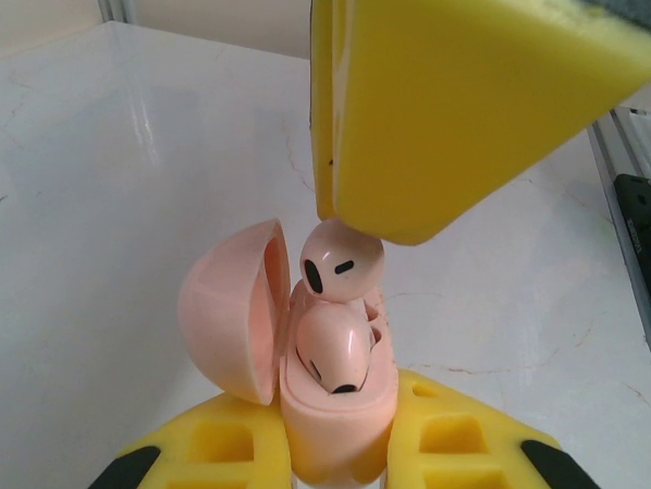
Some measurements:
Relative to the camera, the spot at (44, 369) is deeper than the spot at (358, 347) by 16.4 centimeters.
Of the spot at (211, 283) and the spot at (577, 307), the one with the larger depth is the spot at (577, 307).
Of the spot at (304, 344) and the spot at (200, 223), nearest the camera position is the spot at (304, 344).
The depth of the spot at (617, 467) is 21.5 centimeters.
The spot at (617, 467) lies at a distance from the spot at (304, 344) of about 23.1 centimeters.
